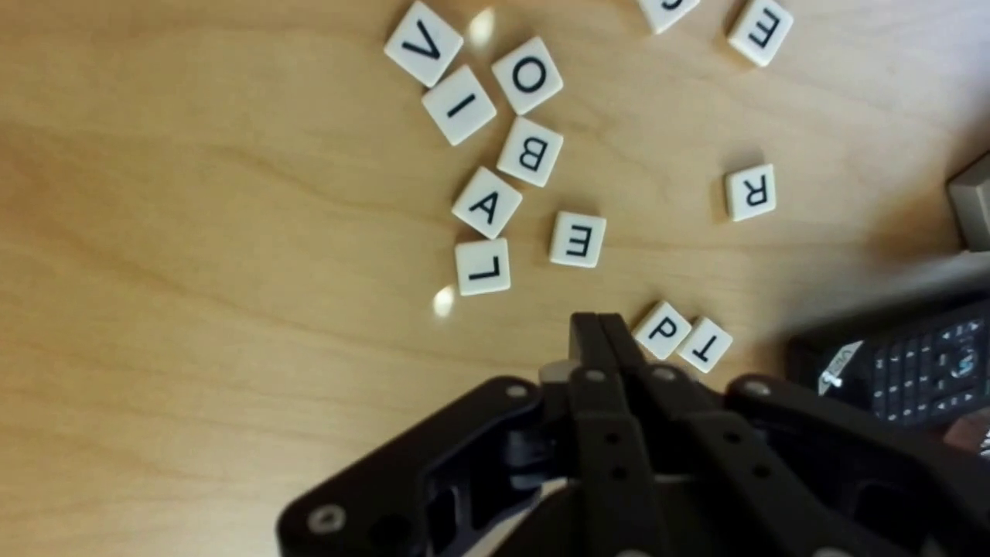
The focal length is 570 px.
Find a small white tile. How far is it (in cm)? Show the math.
Location: (527, 74)
Edge pixels: (514, 50), (543, 102)
Apparent size = sqrt((543 - 514)^2 + (102 - 50)^2) = 60 px
True size: about 1.9 cm
Distance from the camera = focal length * true size / apparent size = 570 * 1.9 / 60 = 18.1 cm
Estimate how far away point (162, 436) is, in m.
0.197
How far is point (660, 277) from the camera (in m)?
0.224
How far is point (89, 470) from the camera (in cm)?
19.5
